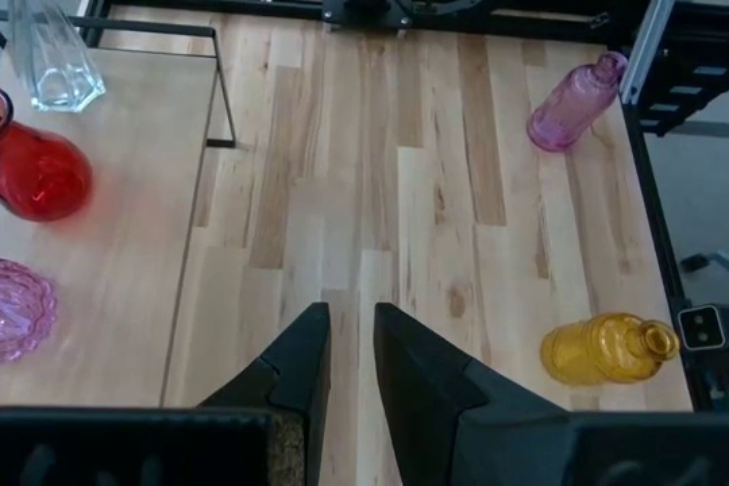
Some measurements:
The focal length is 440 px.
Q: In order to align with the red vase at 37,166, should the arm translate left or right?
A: Left.
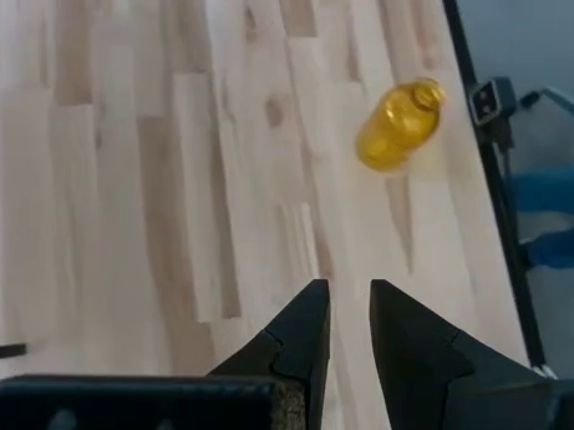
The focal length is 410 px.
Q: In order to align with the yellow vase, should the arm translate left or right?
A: Right.
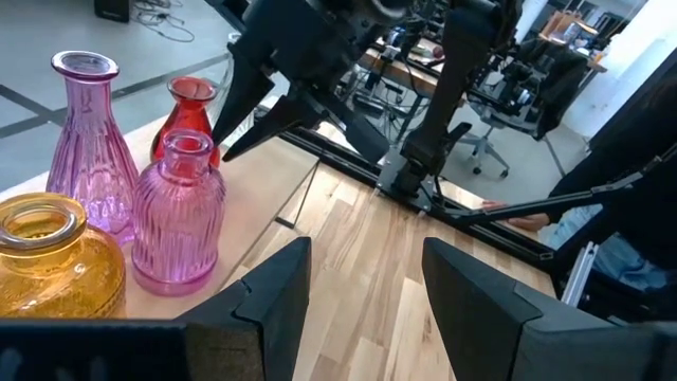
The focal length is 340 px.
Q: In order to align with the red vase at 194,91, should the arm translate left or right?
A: Left.
